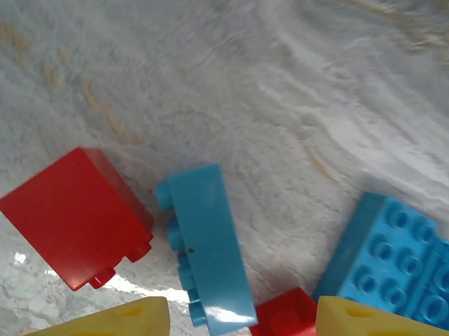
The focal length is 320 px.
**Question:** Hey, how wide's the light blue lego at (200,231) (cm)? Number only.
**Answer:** 2.4

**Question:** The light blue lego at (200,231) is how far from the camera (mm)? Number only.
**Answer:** 114

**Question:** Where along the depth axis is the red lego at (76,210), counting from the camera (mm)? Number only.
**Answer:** 104

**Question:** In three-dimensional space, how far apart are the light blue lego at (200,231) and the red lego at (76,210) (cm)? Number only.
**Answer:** 4.1

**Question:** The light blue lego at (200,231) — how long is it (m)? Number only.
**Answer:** 0.063

